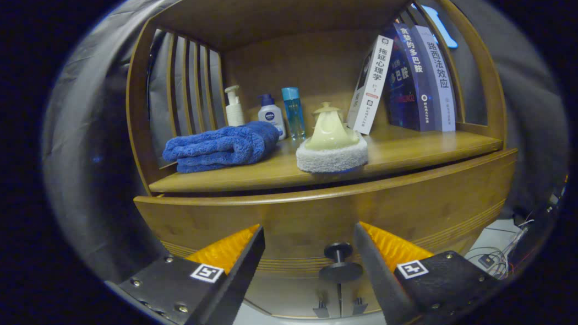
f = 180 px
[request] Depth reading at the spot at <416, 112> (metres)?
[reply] 0.26 metres
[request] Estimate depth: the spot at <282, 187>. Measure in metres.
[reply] 0.17 metres
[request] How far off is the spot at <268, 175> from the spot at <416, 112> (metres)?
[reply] 0.29 metres
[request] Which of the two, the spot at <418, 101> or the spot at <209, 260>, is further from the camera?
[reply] the spot at <418, 101>
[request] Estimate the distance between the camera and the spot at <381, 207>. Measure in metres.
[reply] 0.13 metres
